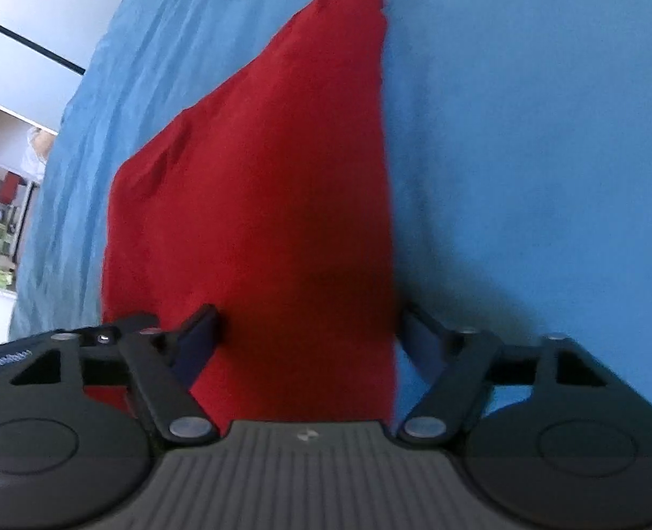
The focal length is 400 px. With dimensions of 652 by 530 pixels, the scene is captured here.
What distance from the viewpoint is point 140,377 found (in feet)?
0.24

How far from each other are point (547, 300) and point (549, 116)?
64 mm

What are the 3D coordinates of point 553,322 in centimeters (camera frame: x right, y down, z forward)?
(6.9, 1.8, 10.6)

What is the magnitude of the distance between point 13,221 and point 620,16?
1266 millimetres

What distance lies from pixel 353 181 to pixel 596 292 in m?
0.10

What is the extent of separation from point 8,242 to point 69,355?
114.5cm

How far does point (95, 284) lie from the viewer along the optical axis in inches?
12.17

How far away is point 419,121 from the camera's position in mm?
152

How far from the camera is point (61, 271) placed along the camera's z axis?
0.38 meters

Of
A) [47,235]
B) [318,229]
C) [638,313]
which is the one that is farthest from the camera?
[47,235]

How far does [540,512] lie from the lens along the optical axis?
40mm

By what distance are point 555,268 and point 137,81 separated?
1.498 ft

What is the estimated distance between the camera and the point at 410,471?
5.2 cm

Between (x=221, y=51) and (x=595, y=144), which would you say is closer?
(x=595, y=144)

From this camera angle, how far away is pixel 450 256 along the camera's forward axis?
13.3cm

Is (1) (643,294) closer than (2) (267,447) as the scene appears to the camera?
No

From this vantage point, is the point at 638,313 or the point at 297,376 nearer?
the point at 638,313

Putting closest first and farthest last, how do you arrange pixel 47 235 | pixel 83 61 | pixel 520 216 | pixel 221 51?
pixel 520 216 → pixel 221 51 → pixel 47 235 → pixel 83 61

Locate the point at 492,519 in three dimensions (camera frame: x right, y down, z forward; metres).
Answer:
(0.022, 0.034, 0.042)

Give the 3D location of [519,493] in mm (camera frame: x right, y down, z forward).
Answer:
(27, 32, 45)

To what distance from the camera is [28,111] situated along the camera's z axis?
2.113ft

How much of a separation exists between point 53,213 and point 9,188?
699 mm

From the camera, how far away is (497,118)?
5.16 inches
